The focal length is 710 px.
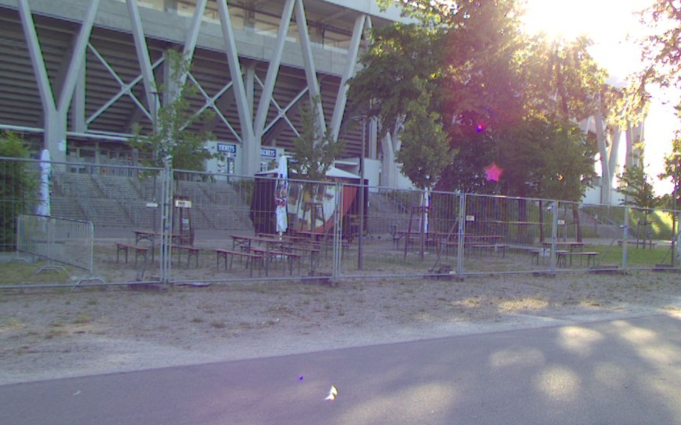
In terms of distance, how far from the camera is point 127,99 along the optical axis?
7161 centimetres

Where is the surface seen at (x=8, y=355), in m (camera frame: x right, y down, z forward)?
(-2.95, 1.24, 6.49)

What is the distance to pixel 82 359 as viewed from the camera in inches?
256

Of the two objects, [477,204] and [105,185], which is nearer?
[477,204]

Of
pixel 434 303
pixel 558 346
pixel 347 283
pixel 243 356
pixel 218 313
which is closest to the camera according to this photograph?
pixel 243 356

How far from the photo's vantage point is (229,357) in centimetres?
683

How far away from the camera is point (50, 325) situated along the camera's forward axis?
8.02 meters

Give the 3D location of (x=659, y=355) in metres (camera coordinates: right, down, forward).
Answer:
(3.54, 1.52, 7.54)

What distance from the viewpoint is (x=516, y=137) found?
37.3 metres

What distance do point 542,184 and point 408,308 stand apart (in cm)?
2809

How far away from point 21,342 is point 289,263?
11224 mm

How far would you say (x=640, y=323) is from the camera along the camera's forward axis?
10162 millimetres

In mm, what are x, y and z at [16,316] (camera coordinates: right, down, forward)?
(-3816, 1197, 8590)

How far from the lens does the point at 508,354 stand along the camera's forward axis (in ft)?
24.1

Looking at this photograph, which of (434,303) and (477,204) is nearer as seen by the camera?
(434,303)

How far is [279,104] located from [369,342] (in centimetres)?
7322

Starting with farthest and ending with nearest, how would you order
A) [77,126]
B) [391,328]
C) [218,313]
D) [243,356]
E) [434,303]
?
[77,126] → [434,303] → [218,313] → [391,328] → [243,356]

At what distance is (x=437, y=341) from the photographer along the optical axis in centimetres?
799

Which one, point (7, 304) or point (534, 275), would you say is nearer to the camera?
point (7, 304)

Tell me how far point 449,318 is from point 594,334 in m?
2.03

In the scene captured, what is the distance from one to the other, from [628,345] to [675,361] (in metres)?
0.93

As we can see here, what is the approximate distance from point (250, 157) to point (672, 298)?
50.1 metres

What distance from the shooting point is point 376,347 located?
7504mm
